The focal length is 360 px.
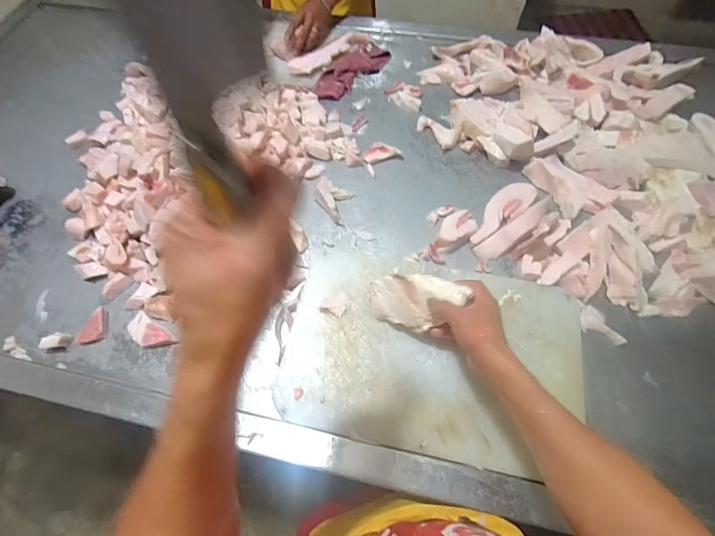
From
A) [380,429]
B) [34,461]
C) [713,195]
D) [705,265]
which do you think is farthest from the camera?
[34,461]

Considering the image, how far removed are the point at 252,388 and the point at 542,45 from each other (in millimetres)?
966

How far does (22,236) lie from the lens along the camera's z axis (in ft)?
2.35

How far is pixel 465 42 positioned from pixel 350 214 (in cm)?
55.9

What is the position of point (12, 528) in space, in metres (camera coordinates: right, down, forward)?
(-1.098, 0.830, 1.154)

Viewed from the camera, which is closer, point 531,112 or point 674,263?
point 674,263

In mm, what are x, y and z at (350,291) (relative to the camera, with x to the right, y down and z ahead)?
(-11, 40, 615)

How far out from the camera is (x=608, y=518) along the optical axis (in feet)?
1.03

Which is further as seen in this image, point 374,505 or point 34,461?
point 34,461

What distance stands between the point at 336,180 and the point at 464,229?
27.5cm

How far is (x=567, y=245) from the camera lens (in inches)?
25.00

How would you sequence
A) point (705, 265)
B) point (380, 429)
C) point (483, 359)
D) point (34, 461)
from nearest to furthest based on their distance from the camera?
point (483, 359) < point (380, 429) < point (705, 265) < point (34, 461)

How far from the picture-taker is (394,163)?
0.76 metres

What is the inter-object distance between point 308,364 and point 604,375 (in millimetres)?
460

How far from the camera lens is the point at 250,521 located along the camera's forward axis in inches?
45.18

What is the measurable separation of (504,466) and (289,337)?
36.5 centimetres

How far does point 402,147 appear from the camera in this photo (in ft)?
2.55

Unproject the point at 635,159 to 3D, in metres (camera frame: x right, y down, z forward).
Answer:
(0.522, -0.204, 0.681)

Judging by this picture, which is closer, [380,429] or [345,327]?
[380,429]

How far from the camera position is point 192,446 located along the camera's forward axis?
0.22m

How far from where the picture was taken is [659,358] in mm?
575

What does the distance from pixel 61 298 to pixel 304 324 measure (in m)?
0.46

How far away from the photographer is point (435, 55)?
0.89m
